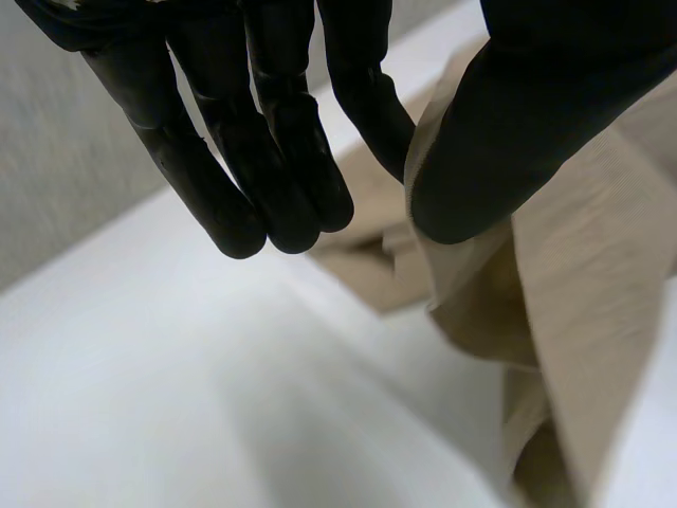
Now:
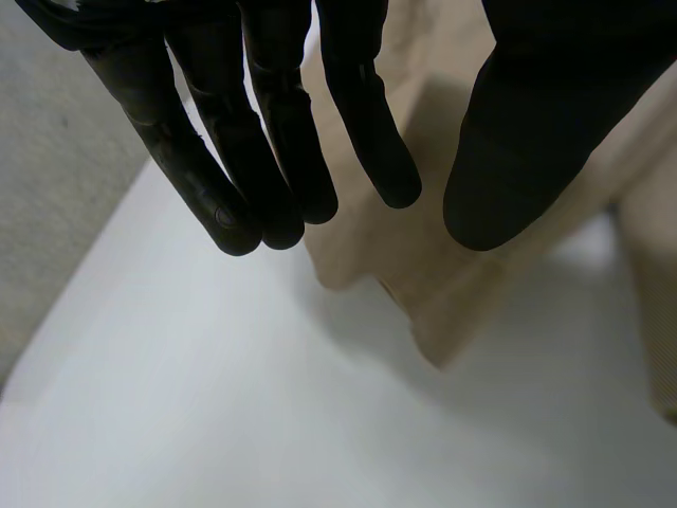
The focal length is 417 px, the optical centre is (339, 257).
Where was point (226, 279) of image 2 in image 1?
[186, 331]
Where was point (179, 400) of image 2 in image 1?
[118, 410]
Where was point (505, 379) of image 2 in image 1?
[341, 451]
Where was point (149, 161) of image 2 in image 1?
[146, 203]
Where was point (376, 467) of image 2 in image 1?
[251, 486]
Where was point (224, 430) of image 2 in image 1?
[151, 440]
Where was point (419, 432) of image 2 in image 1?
[284, 471]
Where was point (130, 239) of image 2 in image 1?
[108, 264]
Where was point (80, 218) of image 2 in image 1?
[67, 227]
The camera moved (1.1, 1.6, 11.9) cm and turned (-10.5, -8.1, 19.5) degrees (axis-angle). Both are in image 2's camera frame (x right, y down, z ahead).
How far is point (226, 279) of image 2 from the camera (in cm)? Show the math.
Same point in image 1: (186, 331)
Lens distortion: small
Without the rotation = (186, 331) rotated by (10.5, 8.1, -19.5) degrees = (270, 288)
Disparity in x = 270 − 226 = 44 px
Pixels from centre = 270 − 339 = -69 px
Depth = (focal length × move right − pixels from centre × move ahead) ÷ disparity = (417 × 1.1 − (-69) × 11.9) ÷ 44 = (458.7 − (-821.1)) ÷ 44 = 1279.8 ÷ 44 = 29.1 cm
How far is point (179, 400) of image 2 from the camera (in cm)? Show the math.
Same point in image 1: (118, 410)
Lens distortion: small
Without the rotation = (118, 410) rotated by (10.5, 8.1, -19.5) degrees = (241, 371)
Disparity in x = 241 − 179 = 62 px
Pixels from centre = 241 − 339 = -98 px
Depth = (focal length × move right − pixels from centre × move ahead) ÷ disparity = (417 × 1.1 − (-98) × 11.9) ÷ 62 = (458.7 − (-1166.2)) ÷ 62 = 1624.9 ÷ 62 = 26.2 cm
